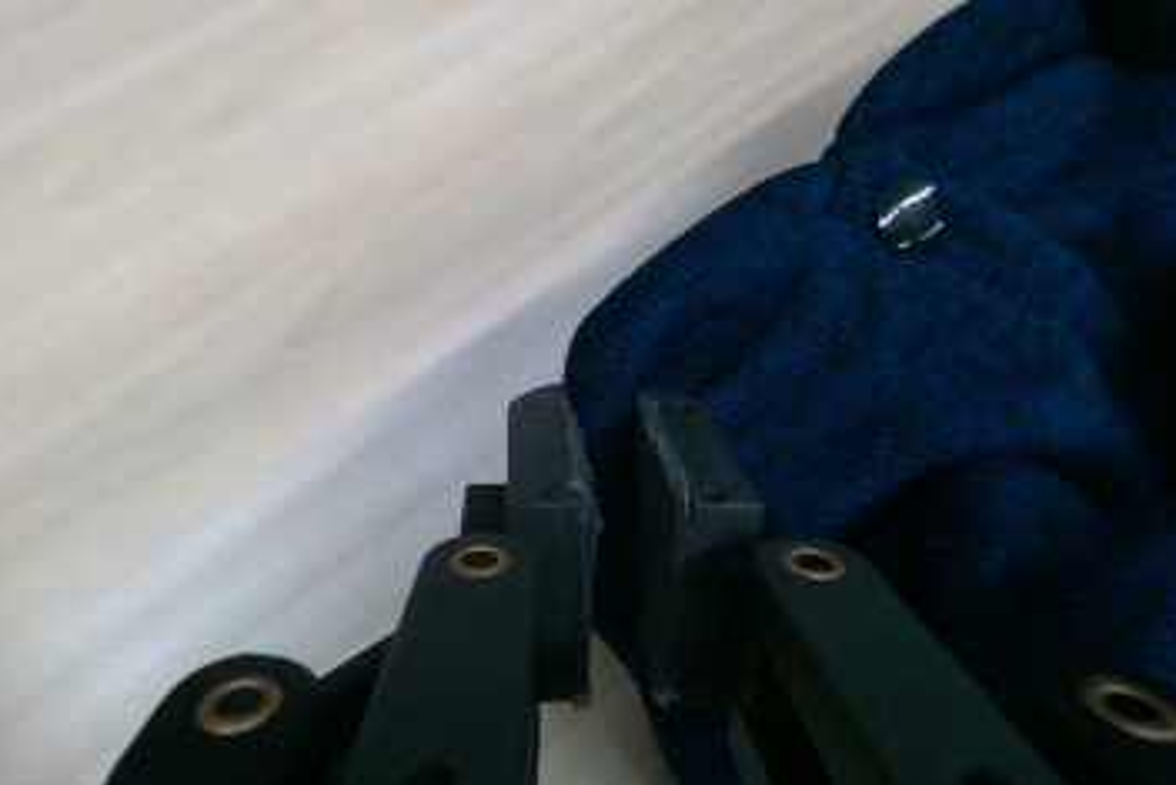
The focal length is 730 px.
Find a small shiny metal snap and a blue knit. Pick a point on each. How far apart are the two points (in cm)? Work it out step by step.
Small shiny metal snap: pixel (910, 218), depth ≈ 10.8 cm
Blue knit: pixel (1003, 382), depth ≈ 10.1 cm
Gap in the image plane ≈ 2.7 cm
Depth gap = 10.8 − 10.1 = 0.7 cm
Straight-line distance = √(gap in the image plane² + depth gap²) = √(2.7² + 0.7²) = 2.8 cm
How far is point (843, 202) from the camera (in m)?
0.110
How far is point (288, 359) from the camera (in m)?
0.171
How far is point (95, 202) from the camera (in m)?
0.184
